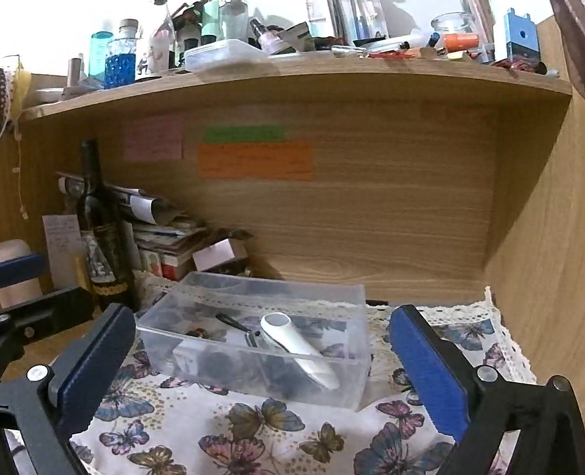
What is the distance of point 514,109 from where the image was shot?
12.95 inches

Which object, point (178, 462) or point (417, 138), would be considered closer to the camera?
point (178, 462)

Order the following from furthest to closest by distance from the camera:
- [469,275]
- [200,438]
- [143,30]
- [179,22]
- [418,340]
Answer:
[469,275]
[179,22]
[143,30]
[200,438]
[418,340]

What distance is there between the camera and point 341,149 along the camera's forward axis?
0.475 meters

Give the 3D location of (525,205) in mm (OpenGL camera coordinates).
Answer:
(320, 38, -330)

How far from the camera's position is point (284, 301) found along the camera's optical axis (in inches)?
18.62

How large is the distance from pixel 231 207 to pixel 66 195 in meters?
0.328

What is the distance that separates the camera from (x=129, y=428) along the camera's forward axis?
24.1 cm

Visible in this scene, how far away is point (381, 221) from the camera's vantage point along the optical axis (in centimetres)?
49.9

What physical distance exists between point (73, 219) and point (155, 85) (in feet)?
1.055

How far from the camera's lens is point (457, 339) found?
39.3 centimetres

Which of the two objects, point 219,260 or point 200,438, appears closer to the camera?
point 200,438

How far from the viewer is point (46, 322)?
0.329 feet

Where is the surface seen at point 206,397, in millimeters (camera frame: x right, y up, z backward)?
(-91, -180, -301)

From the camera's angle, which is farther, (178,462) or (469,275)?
(469,275)

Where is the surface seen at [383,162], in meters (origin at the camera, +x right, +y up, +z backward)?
(0.146, 0.118, -0.468)

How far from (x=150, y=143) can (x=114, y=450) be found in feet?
1.709

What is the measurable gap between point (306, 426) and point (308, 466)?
4.9 cm

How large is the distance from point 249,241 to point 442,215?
0.342m

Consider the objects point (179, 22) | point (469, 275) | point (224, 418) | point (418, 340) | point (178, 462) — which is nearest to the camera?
point (418, 340)

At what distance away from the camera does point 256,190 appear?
52.4cm

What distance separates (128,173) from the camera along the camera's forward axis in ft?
1.842

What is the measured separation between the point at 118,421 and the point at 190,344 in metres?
0.126
